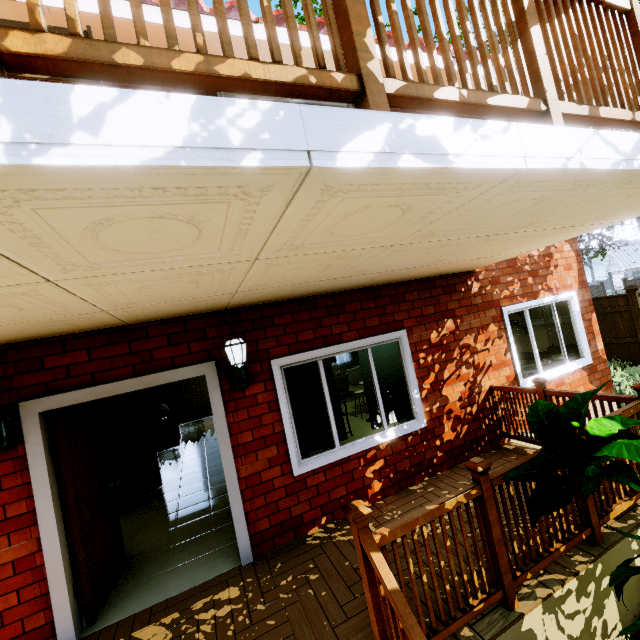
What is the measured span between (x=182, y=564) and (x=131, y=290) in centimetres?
349

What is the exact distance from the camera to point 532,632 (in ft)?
7.66

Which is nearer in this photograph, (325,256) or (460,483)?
(325,256)

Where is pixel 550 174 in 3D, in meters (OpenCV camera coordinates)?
(1.09, -0.69, 1.51)

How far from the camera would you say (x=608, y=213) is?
2.79 metres

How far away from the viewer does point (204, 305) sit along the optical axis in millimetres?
3184

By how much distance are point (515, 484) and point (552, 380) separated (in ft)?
13.1

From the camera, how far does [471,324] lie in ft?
16.8

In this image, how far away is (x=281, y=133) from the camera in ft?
3.16

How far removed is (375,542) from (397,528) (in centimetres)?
25

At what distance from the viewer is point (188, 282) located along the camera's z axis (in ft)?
6.97

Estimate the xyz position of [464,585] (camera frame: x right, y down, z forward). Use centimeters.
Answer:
(103, 190, 229)

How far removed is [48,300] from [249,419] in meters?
2.37

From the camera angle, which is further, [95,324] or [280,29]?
[280,29]

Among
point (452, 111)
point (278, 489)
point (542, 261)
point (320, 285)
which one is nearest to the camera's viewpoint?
point (452, 111)

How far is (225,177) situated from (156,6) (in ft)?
12.6

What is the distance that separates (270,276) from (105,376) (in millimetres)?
2164

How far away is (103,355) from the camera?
10.7 feet

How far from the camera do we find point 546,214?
7.64ft

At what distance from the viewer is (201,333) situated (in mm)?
3635

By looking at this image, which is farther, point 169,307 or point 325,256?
point 169,307

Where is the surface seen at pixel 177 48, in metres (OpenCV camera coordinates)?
(-0.43, -0.82, 0.97)

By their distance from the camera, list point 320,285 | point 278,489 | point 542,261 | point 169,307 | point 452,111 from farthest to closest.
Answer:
point 542,261 → point 278,489 → point 320,285 → point 169,307 → point 452,111
